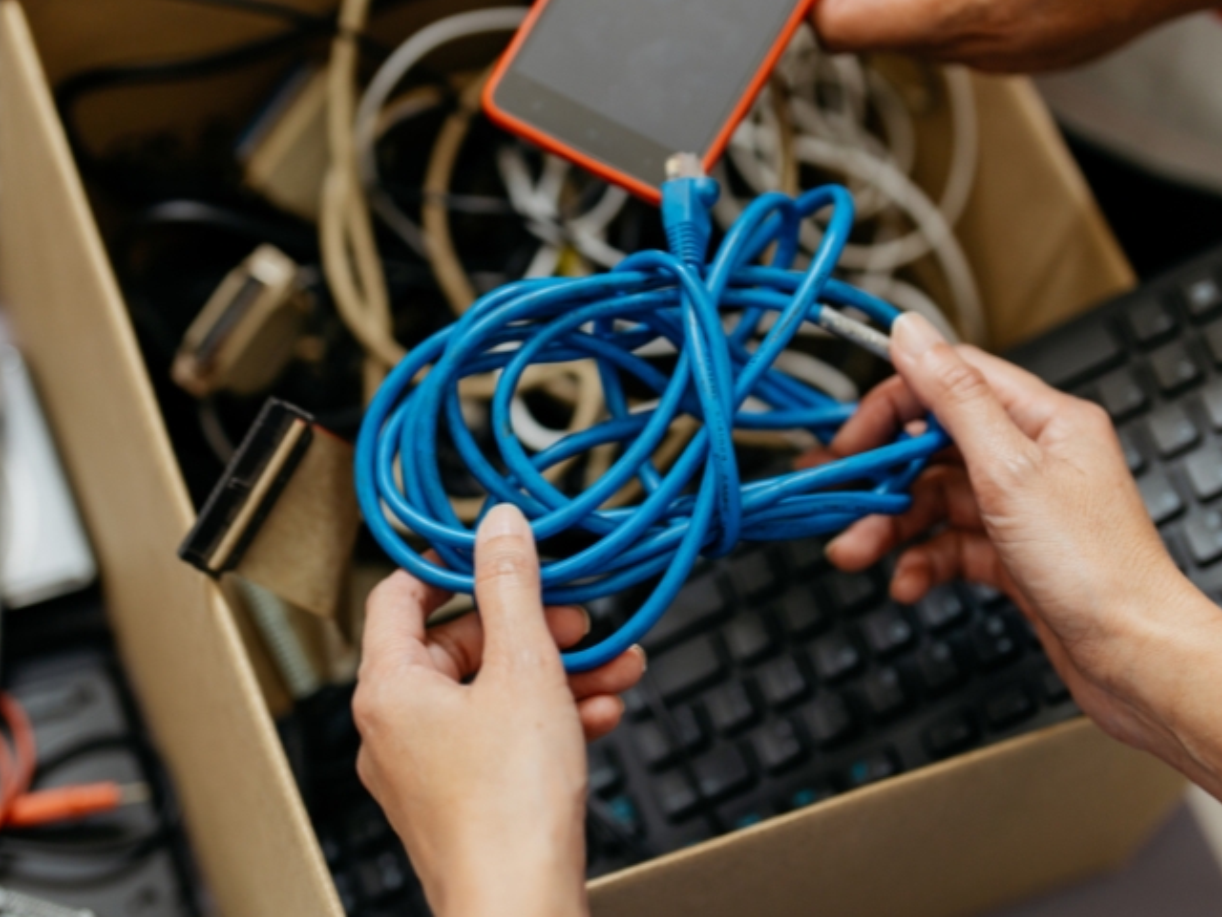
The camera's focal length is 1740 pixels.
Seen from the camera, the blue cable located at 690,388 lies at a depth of 54.2 cm.
